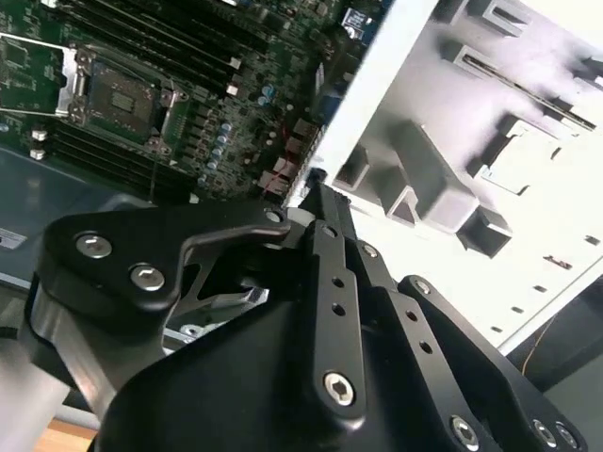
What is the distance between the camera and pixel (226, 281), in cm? around 10.6 cm
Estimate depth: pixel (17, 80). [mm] around 325 mm
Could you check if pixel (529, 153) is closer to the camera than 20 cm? no
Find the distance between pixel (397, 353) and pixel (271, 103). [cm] around 28.2 cm
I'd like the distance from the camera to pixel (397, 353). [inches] around 3.3 in
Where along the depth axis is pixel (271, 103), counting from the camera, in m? around 0.326 m
